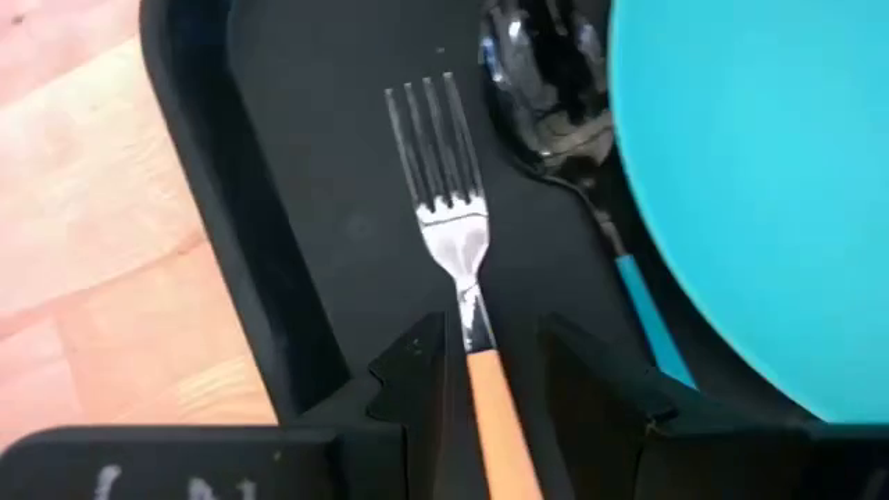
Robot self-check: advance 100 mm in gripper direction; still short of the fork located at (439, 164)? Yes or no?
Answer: no
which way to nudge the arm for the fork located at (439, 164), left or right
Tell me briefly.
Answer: left
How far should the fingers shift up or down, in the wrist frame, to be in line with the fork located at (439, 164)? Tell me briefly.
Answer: Move 30 mm up.
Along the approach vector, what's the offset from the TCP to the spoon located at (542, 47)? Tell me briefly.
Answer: It's 62 mm.
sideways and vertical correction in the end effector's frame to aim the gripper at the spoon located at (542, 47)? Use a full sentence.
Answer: The gripper should go 20 mm to the right and 69 mm up.
